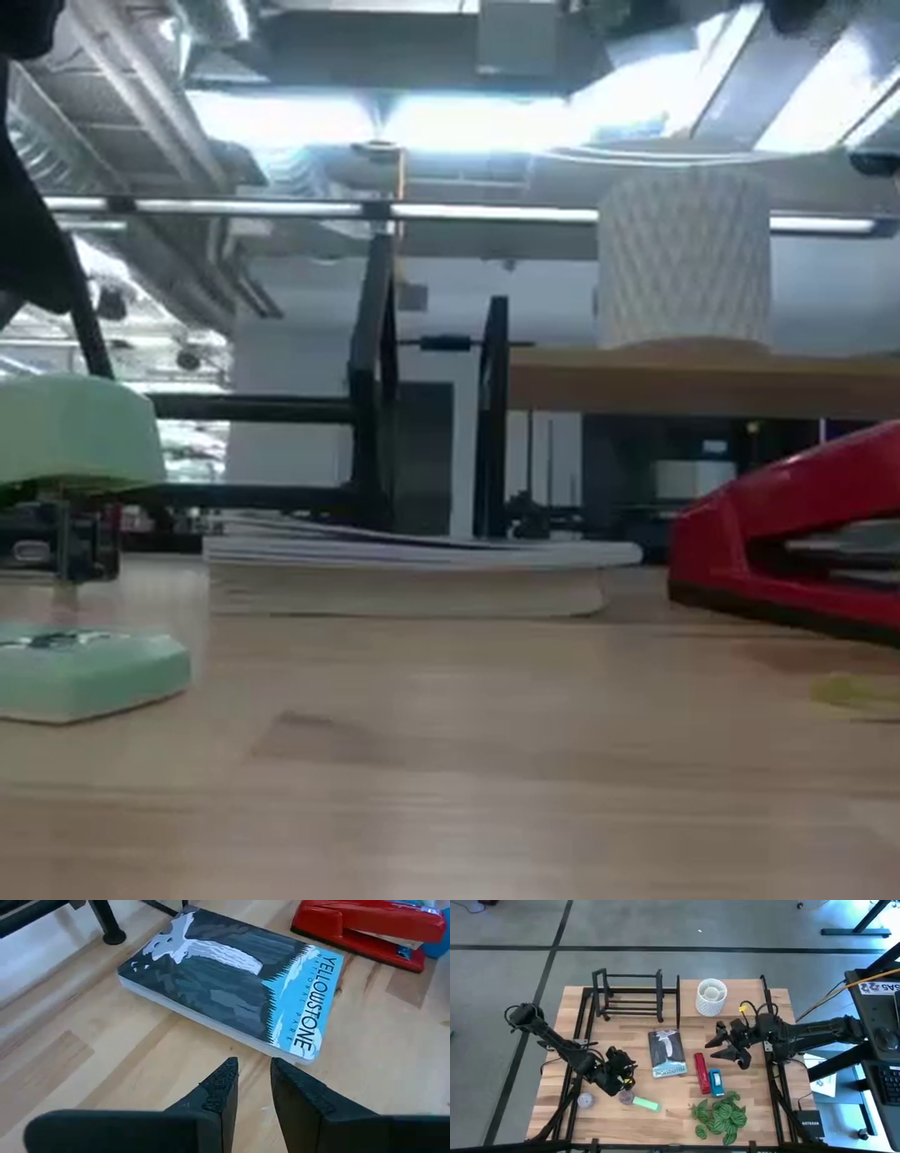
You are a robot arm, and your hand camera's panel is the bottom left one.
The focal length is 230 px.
Q: Is moving up or moving down in the wrist cam view what aims the gripper at the glossy book at 232,980?
A: up
Q: What forward advance puts the fingertips level with the glossy book at 232,980?
A: 14.8cm
Q: What's the lateral misalignment of the glossy book at 232,980 relative to the jaws?
A: left by 0.5cm
